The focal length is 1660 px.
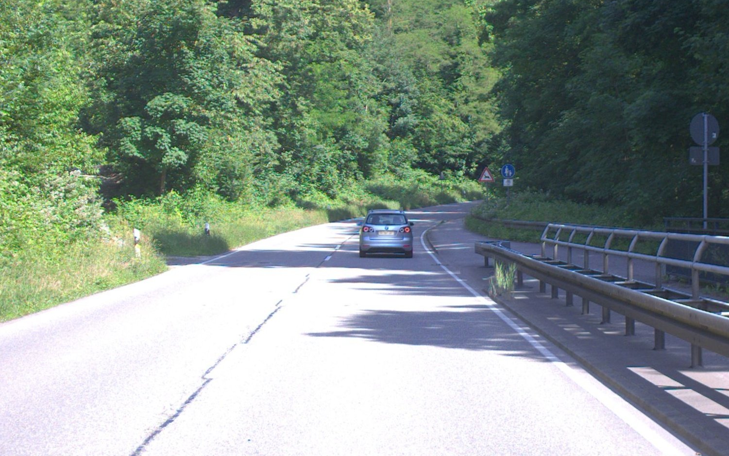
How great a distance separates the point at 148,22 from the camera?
70.3 meters

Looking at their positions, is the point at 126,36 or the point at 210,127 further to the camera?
the point at 126,36

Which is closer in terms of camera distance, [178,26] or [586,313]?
[586,313]

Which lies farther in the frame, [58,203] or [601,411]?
[58,203]

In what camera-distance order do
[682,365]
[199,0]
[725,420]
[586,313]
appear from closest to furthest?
[725,420], [682,365], [586,313], [199,0]

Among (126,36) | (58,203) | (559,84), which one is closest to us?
(58,203)

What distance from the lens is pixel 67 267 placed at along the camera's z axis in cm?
3138

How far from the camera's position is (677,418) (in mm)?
12172

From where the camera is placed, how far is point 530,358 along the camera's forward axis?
17.6 metres

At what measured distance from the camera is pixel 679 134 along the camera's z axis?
4732 cm

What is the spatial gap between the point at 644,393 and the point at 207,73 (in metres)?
50.7

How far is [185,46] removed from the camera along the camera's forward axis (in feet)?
205

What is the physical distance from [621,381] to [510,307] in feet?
37.8

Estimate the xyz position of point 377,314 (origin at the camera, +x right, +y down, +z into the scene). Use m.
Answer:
(0.19, 1.27, 24.66)

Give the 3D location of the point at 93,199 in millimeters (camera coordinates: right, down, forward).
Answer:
(-7411, -788, 45466)

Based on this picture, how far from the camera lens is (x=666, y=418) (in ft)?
40.9

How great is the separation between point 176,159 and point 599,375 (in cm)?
4774

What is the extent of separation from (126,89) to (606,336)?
47381mm

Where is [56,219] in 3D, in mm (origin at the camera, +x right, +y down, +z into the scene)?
(-7640, -208, 41310)

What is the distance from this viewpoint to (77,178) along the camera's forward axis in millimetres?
45798

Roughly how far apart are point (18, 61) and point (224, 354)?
14116 millimetres

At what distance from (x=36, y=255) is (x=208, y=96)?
103ft

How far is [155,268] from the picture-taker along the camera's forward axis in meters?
38.5
